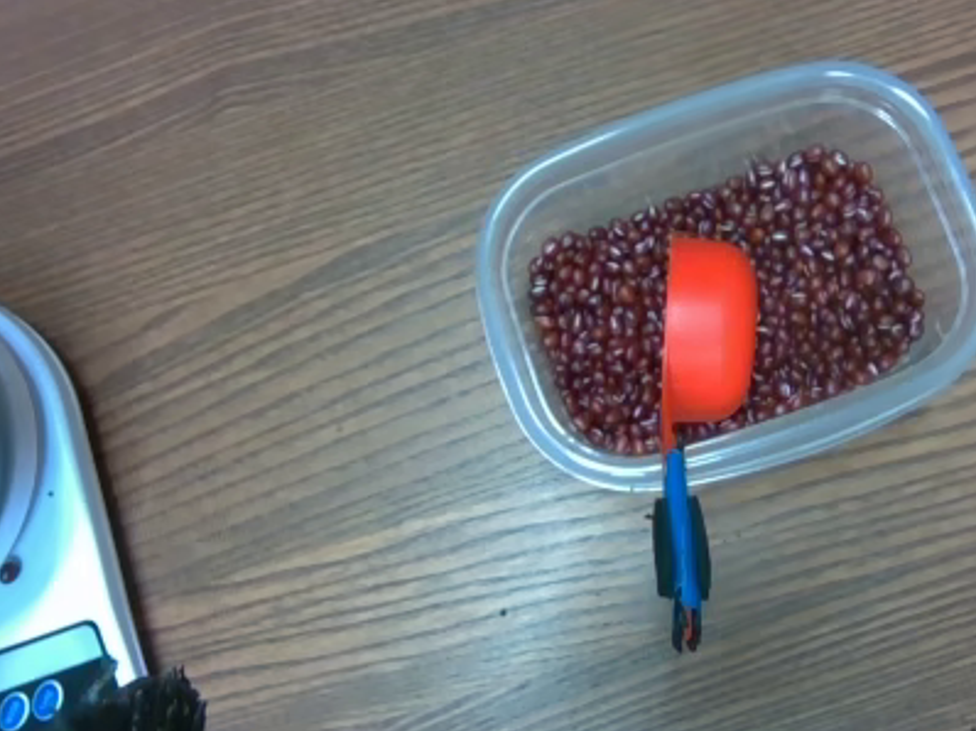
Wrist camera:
**Question:** Pushing the scale at <23, 639> from its left side in the image, would it travel toward the edge or the middle of the photo?
**Answer:** the middle

**Question:** If the hand sits mid-frame, which side of it, left or right, has more room to spare because of the scale at <23, 639>?
**Answer:** right

